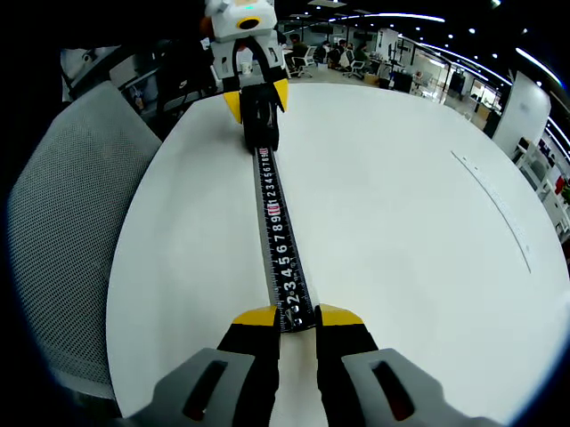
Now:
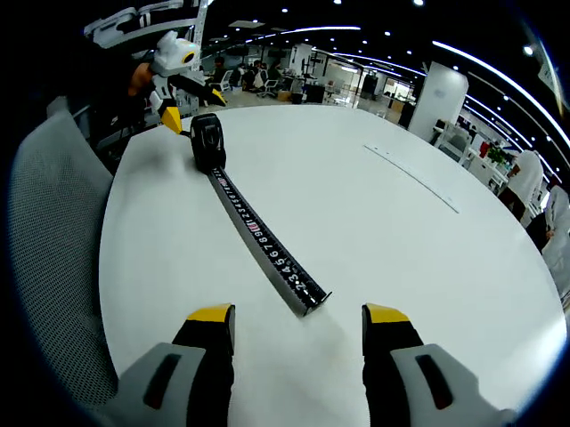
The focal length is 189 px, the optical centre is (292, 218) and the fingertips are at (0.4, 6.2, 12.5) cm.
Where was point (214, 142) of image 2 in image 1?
[262, 118]
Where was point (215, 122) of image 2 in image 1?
[266, 95]
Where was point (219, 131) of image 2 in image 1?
[271, 106]
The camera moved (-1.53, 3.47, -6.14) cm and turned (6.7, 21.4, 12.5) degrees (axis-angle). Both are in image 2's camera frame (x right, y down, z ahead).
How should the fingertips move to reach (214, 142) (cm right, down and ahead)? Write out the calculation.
Match in image 1: (262, 118)
Lens distortion: too large to triangulate
Depth by eye ≈ 25.1 cm
Right of the camera ≈ -11.7 cm
Down from the camera ≈ -11.5 cm
Offset = (right, down, depth) − fingertips = (-11.7, -11.5, 25.1) − (0.4, 6.2, 12.5) = (-12.1, -17.7, 12.6) cm
Would closing now pinch that exact spot? no
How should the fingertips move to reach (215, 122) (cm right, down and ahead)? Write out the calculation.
Match in image 1: (266, 95)
Lens distortion: too large to triangulate
Depth by eye ≈ 24.3 cm
Right of the camera ≈ -11.7 cm
Down from the camera ≈ -14.7 cm
Offset = (right, down, depth) − fingertips = (-11.7, -14.7, 24.3) − (0.4, 6.2, 12.5) = (-12.1, -20.9, 11.8) cm
Would closing now pinch that exact spot? no
